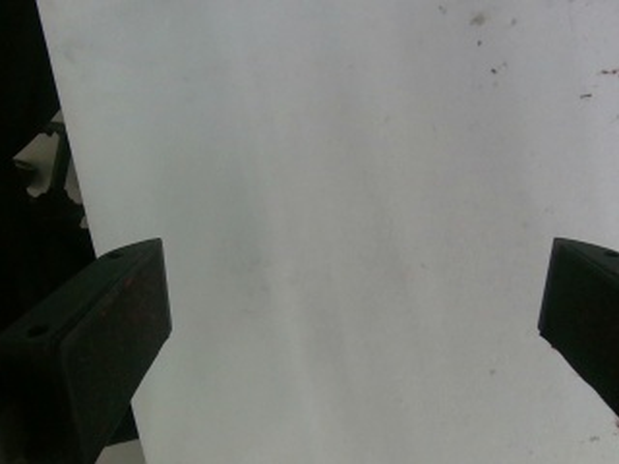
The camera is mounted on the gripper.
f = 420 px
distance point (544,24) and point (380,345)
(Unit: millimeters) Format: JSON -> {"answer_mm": 158}
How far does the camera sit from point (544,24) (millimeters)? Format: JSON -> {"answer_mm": 178}
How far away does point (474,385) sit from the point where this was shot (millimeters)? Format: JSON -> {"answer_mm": 192}
